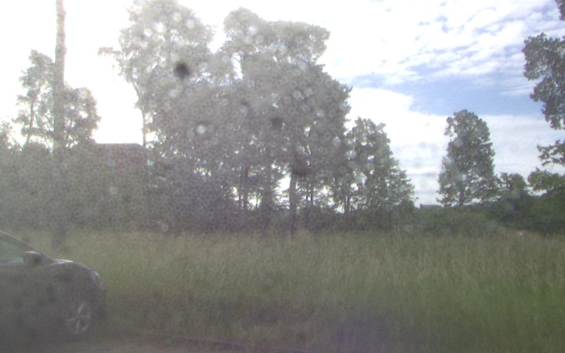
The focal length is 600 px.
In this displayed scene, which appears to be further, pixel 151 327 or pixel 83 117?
pixel 83 117

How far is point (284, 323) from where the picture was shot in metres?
7.86

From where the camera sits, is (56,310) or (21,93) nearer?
(56,310)

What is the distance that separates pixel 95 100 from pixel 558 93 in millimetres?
48754

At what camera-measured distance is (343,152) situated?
5199 centimetres

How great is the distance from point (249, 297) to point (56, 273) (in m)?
2.69

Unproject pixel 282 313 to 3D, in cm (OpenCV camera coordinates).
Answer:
(-1, 193, 870)

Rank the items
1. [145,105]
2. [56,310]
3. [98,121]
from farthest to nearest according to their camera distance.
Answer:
[98,121] > [145,105] > [56,310]

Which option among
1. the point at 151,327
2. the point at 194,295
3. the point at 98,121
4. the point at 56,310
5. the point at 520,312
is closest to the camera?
the point at 520,312

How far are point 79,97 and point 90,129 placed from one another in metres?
4.21

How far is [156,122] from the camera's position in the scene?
53.1m

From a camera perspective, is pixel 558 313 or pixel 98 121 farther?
pixel 98 121

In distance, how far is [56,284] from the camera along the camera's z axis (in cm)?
779

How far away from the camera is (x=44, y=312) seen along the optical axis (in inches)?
298

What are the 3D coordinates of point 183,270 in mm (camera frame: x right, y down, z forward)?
(-1946, 1745, 11561)

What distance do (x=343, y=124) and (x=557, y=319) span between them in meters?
45.3

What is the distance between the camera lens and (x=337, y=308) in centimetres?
789

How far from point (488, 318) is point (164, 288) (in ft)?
16.3

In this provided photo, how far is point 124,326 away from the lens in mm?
8434

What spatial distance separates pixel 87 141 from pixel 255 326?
209ft

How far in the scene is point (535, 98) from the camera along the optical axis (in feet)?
146

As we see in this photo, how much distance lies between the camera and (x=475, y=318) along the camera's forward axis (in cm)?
708

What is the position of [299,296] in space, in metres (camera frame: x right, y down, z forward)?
(0.27, 1.93, 9.97)
